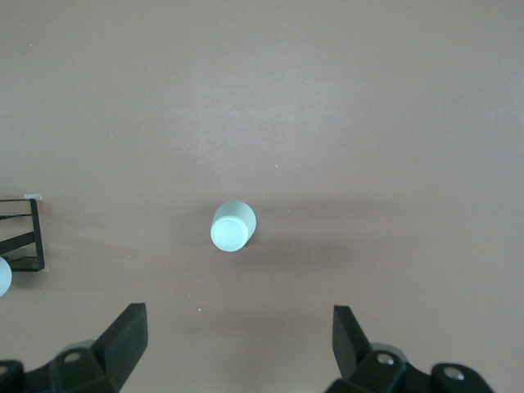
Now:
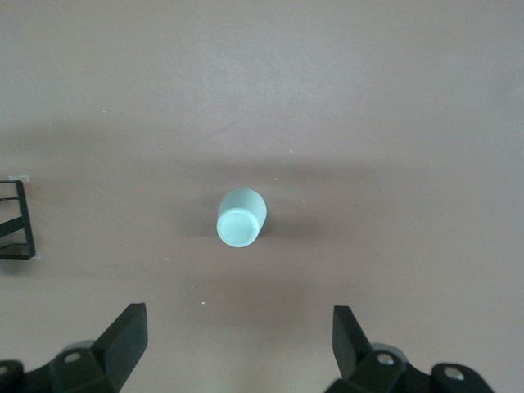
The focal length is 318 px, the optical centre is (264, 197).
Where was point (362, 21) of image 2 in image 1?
[332, 55]
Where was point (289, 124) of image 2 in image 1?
[274, 142]
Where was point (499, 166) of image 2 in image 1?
[461, 175]
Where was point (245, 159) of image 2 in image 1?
[235, 174]
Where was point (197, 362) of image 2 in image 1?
[194, 369]
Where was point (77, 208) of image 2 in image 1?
[84, 222]
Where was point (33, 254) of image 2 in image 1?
[43, 266]
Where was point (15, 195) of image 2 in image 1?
[29, 212]
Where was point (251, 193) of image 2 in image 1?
[242, 204]
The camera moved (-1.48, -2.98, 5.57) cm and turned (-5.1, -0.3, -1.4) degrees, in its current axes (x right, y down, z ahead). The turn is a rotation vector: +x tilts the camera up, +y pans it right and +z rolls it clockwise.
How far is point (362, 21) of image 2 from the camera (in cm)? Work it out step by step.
Match in image 1: (332, 55)
Lens distortion: small
Without the rotation = (332, 55) rotated by (5.1, 0.3, 1.4) degrees = (341, 21)
Parallax in x = 341 - 362 = -21 px
Pixels from centre = 341 - 264 = 77 px
Depth = (focal length × move right - pixels from centre × move ahead) / parallax = (318 × (-1.48) - 77 × 5.57) / (-21) = (-470.64 - 428.89) / (-21) = -899.53 / (-21) = 42.8 cm
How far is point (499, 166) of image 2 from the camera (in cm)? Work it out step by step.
Match in image 1: (461, 175)
Lens distortion: small
Without the rotation = (461, 175) rotated by (5.1, 0.3, 1.4) degrees = (466, 151)
Parallax in x = 466 - 499 = -33 px
Pixels from centre = 466 - 264 = 202 px
Depth = (focal length × move right - pixels from centre × move ahead) / parallax = (318 × (-1.48) - 202 × 5.57) / (-33) = (-470.64 - 1125.14) / (-33) = -1595.78 / (-33) = 48.4 cm
